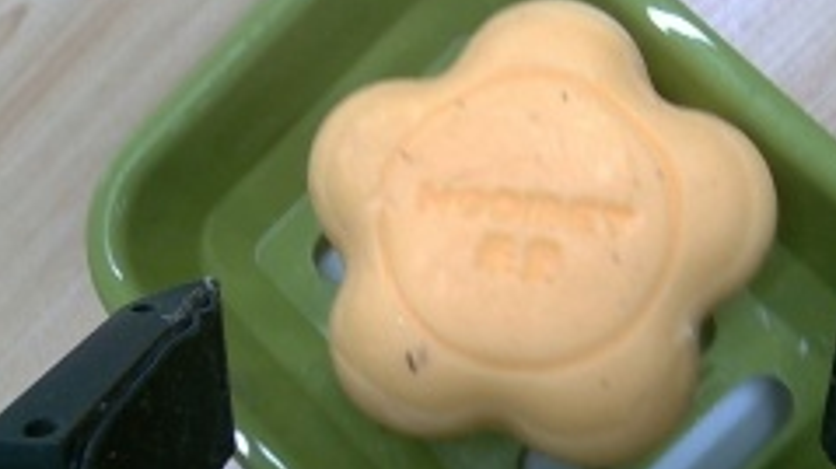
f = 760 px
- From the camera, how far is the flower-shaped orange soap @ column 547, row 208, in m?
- 0.096 metres
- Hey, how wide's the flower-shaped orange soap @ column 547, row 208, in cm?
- 5.6 centimetres
